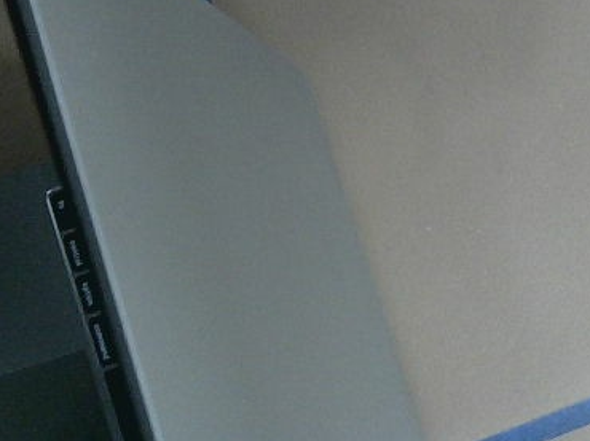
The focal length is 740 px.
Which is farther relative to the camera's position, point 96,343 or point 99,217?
point 96,343

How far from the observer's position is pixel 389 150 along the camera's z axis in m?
0.317

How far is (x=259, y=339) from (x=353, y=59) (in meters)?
0.189

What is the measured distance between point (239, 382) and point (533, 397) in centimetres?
20.3

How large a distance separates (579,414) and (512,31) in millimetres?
161

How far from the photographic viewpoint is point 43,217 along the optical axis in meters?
0.324

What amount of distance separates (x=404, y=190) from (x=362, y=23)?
0.074 metres

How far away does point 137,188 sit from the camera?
12.7 cm

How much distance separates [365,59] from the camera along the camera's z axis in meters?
0.320

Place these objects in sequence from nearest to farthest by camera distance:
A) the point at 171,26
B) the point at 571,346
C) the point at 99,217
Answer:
the point at 99,217 < the point at 171,26 < the point at 571,346

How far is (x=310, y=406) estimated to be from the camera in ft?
0.587

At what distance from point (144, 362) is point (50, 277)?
229 millimetres

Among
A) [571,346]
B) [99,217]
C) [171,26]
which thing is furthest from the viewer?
[571,346]

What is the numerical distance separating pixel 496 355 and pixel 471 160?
0.083 m

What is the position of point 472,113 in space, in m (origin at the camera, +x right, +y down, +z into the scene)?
(0.074, -0.045, 0.315)

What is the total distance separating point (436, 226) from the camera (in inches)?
12.38

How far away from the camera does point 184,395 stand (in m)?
0.119

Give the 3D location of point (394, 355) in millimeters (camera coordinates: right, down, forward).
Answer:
(41, 56, 306)

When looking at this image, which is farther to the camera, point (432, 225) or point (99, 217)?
point (432, 225)

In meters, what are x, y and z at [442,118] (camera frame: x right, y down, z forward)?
(0.062, -0.043, 0.316)

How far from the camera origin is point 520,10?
0.314 meters

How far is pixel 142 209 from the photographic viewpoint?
12.6cm

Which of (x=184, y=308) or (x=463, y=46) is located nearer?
(x=184, y=308)
